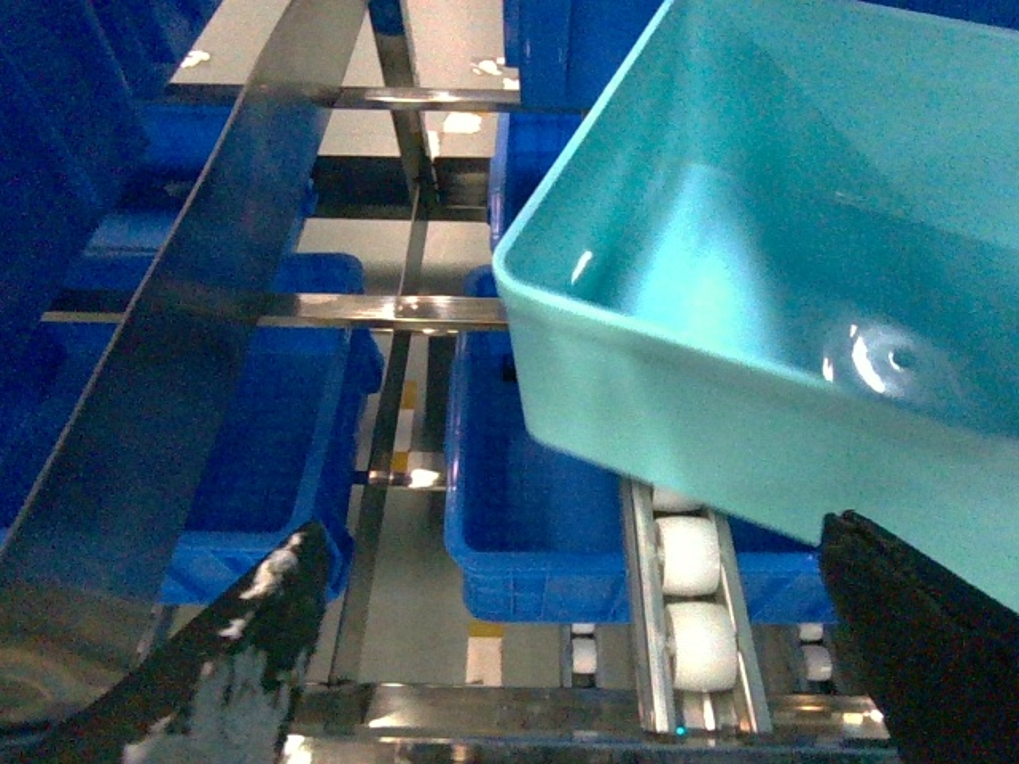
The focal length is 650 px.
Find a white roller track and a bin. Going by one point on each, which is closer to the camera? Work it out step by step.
White roller track: at (687, 573), depth ≈ 24.6 cm
Bin: at (766, 317), depth ≈ 35.2 cm
Depths: 24.6 < 35.2
Answer: white roller track
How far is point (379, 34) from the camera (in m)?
0.74
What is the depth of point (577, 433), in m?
0.22
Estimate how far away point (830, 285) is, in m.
0.36
